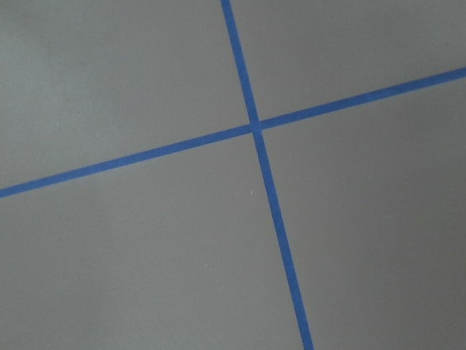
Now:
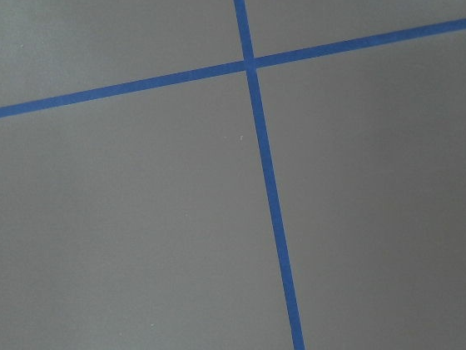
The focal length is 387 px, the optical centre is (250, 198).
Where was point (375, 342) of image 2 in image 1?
out of view
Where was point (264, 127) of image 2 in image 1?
[271, 183]
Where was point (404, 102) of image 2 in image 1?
[400, 152]
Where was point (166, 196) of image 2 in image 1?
[187, 249]
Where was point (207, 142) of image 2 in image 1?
[221, 198]
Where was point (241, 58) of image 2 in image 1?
[247, 122]
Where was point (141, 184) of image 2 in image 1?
[165, 240]
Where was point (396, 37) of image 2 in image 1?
[388, 92]
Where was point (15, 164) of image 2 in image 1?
[55, 227]
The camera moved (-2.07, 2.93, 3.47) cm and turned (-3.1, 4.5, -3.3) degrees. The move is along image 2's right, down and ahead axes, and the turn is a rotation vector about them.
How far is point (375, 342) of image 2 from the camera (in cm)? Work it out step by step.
Match in image 1: out of view, so can't triangulate
Depth ≈ 36.7 cm
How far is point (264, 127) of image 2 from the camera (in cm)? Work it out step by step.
Match in image 1: (271, 183)
Lens distortion: small
Without the rotation = (271, 183) rotated by (3.1, -4.5, 3.3) degrees = (242, 162)
Disparity in y = 162 - 127 = 35 px
Pixels from centre = 162 - 198 = -36 px
Depth = (focal length × move down - pixels from centre × move ahead) / disparity = (387 × 2.93 - (-36) × 3.47) / 35 = (1133.91 - (-124.92)) / 35 = 1258.83 / 35 = 36.0 cm
